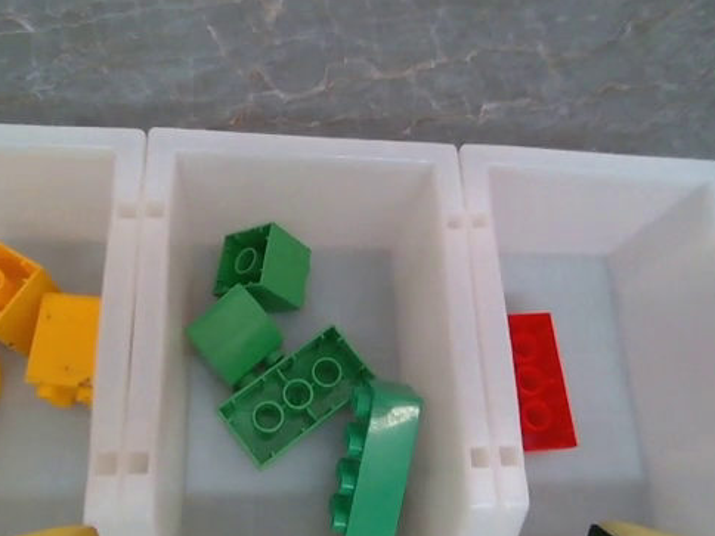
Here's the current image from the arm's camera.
> A point one quarter of the way from the green plastic brick near [310, 384] toward the red plastic brick near [547, 421] lies on which side of the green plastic brick near [310, 384], left or right?
Right.
> To put a marker next to the red plastic brick near [547, 421] on the side nearest the green plastic brick near [310, 384], should it go on the left or right of the red plastic brick near [547, 421] in the photo?
Left.
